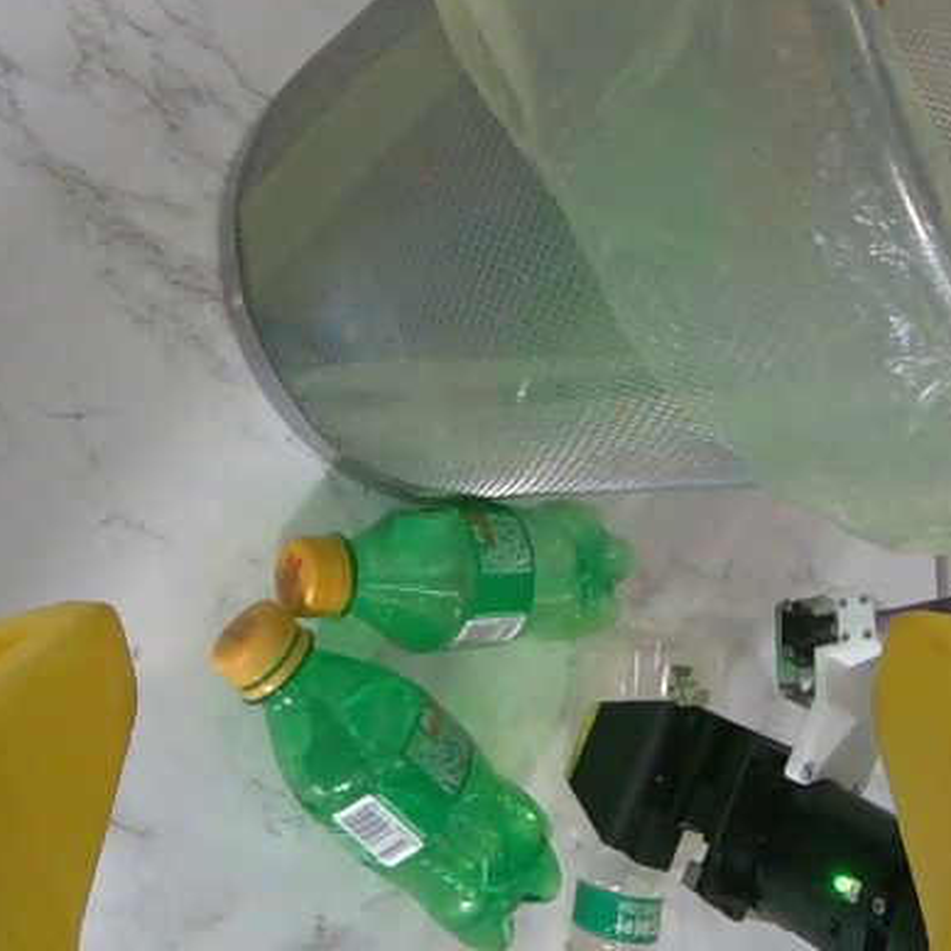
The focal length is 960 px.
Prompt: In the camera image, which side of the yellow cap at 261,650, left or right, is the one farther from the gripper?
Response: left

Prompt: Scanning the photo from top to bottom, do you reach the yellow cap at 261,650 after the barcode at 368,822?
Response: no

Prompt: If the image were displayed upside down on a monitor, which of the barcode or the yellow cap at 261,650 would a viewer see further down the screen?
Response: the yellow cap

